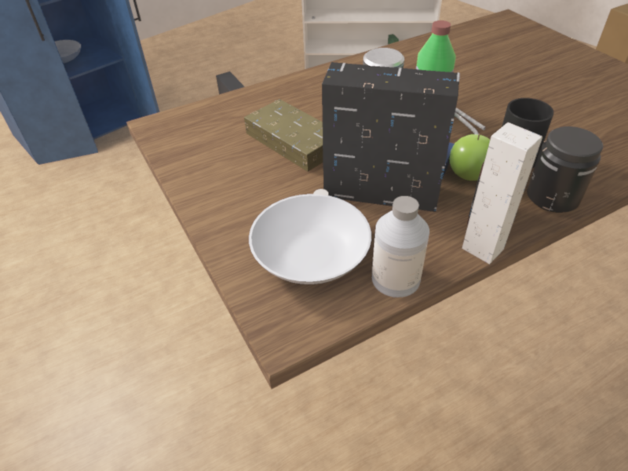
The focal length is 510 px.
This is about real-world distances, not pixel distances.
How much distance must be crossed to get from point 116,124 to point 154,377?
58.03 inches

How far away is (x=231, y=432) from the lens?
1.435 metres

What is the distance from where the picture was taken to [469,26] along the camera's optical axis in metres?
1.260

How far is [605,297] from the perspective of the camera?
5.667ft

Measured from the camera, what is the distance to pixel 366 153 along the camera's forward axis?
74.5cm

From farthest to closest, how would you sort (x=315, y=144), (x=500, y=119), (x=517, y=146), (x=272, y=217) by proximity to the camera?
(x=500, y=119)
(x=315, y=144)
(x=272, y=217)
(x=517, y=146)

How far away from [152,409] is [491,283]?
3.856ft

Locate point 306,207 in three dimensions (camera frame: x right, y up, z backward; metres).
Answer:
(-0.011, 0.042, -0.772)

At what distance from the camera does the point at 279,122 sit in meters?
0.917

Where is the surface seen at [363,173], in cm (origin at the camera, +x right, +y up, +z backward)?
(7.4, 9.3, -77.4)

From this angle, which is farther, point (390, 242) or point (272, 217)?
point (272, 217)

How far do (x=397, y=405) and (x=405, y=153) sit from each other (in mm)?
971

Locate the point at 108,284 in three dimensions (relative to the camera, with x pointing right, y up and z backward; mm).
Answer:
(-733, -175, -1828)

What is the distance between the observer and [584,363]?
5.105 feet

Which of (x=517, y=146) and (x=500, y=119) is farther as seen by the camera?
(x=500, y=119)

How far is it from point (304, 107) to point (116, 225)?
1.299m

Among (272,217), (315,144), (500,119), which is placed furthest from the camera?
(500,119)

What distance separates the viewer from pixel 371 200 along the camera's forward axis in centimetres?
80.7

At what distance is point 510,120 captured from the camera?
2.669 ft

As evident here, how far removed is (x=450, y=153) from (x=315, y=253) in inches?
11.36

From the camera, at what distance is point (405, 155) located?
73.3 cm

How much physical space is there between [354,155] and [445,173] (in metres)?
0.195
